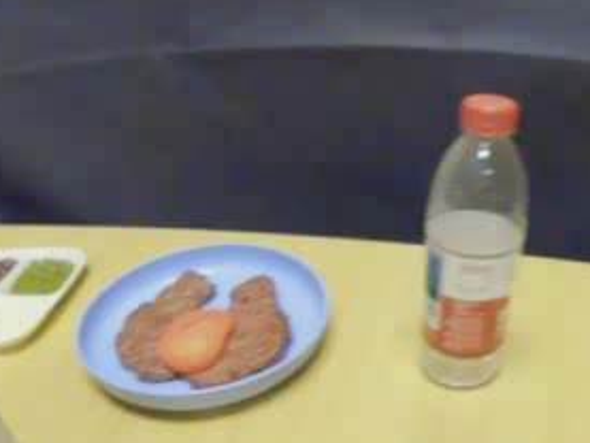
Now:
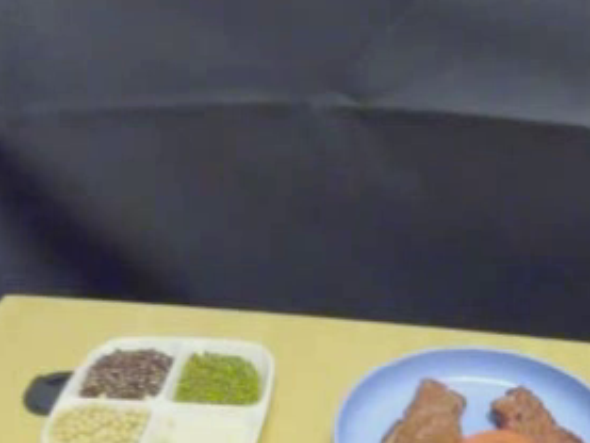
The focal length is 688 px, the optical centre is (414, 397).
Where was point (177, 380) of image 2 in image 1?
[14, 279]
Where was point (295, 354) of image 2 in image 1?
[111, 256]
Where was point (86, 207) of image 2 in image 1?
out of view
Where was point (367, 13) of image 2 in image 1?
out of view
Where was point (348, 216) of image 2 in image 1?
[189, 144]
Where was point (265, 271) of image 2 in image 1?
[132, 195]
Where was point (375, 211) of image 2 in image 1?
[211, 139]
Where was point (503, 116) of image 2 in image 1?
[308, 46]
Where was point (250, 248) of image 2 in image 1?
[118, 177]
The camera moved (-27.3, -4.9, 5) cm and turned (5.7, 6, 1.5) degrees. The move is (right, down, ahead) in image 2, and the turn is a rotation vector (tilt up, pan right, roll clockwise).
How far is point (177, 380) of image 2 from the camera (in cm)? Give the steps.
In image 1: (14, 279)
Lens distortion: too large to triangulate
Depth ≈ 47.6 cm
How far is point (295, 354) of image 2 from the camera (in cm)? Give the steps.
In image 1: (111, 256)
Lens distortion: too large to triangulate
Depth ≈ 55.8 cm
